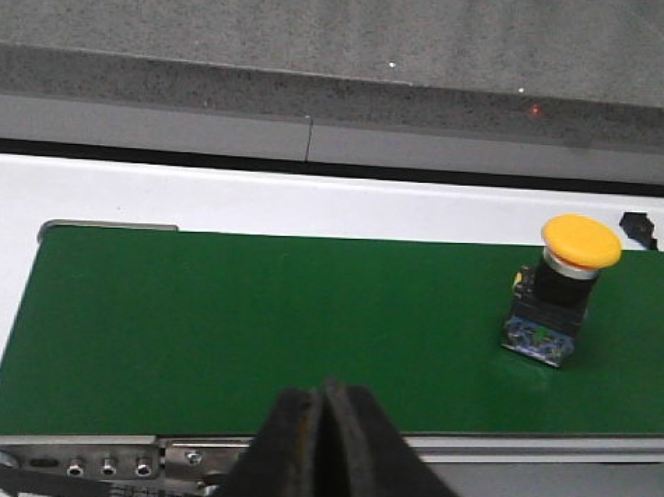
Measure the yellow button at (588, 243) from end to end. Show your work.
Physical size: about 3.7 cm
Edge pixels: (541, 235), (620, 249)
Apparent size = sqrt((620 - 541)^2 + (249 - 235)^2) = 80 px
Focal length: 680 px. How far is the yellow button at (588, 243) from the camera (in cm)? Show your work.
Distance = focal length * physical size / apparent size = 680 * 3.7 / 80 = 31.4 cm
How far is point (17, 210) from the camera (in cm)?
52.0
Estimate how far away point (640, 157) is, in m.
0.635
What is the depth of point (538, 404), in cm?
34.8
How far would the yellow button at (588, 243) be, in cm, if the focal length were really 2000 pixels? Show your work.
Distance = focal length * physical size / apparent size = 2000 * 3.7 / 80 = 92.5 cm
